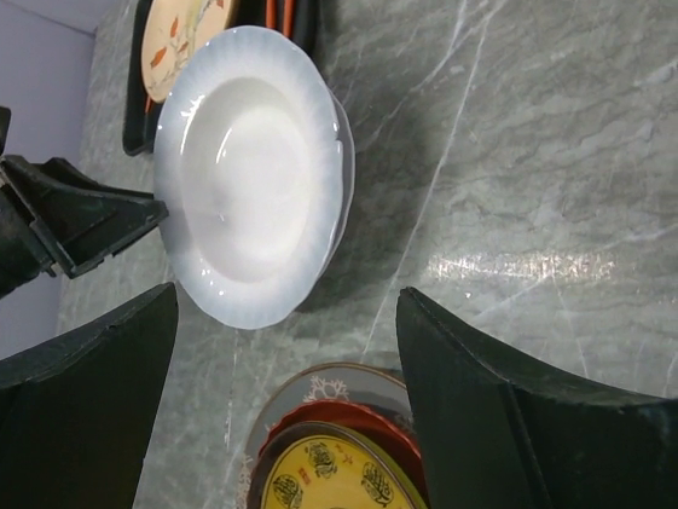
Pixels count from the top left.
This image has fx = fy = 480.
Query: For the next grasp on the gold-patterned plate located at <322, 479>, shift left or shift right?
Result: Right.
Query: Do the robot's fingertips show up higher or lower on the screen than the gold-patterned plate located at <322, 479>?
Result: The robot's fingertips are higher in the image.
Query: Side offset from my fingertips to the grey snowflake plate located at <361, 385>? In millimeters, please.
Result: Just about 41 millimeters right.
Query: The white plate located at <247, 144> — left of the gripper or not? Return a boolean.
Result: True
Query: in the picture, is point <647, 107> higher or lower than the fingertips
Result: In the picture, point <647, 107> appears higher than the fingertips.
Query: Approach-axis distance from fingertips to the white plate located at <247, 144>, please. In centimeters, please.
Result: Looks like 21.0 centimeters.
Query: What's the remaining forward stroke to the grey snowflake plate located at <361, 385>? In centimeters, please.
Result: It's 3.1 centimeters.
